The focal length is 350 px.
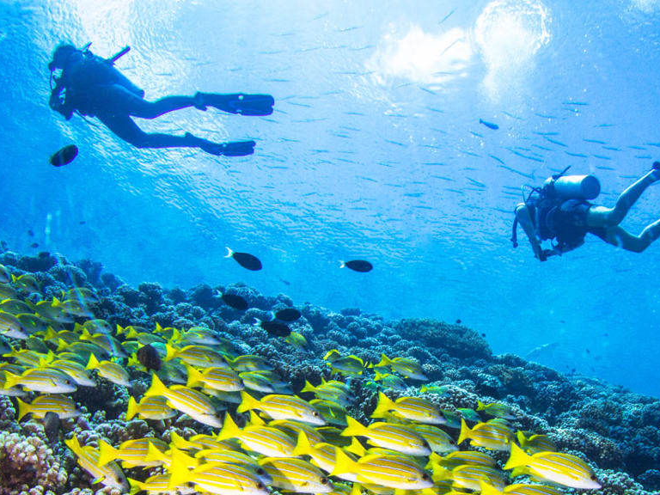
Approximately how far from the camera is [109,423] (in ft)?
12.6

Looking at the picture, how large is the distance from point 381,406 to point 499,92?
79.8ft

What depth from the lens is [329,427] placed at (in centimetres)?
334

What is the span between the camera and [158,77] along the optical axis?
87.1ft

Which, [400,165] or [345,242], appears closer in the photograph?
[400,165]

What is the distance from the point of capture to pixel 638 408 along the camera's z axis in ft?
29.6

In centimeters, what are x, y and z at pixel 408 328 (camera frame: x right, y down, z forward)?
(300, 311, 1361)

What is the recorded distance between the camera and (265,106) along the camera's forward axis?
1088cm

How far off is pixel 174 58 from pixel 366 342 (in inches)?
972

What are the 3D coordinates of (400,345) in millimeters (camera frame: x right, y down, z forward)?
(2225, 3147, 11345)

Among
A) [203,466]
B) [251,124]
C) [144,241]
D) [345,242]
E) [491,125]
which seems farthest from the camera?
[144,241]

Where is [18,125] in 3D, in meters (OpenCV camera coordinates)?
(-35.22, -13.83, 38.91)

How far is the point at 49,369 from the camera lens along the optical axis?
3491mm

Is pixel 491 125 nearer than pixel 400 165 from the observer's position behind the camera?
Yes

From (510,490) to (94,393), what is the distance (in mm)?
4919

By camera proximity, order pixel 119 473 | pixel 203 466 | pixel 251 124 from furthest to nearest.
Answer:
1. pixel 251 124
2. pixel 119 473
3. pixel 203 466

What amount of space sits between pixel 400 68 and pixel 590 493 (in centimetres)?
2340

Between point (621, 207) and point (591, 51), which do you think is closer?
point (621, 207)

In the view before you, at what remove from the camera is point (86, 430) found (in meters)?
3.71

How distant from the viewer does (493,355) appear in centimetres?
1350

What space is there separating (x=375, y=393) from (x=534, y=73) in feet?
75.6

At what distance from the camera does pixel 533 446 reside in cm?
382

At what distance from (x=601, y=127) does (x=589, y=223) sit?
1787 cm
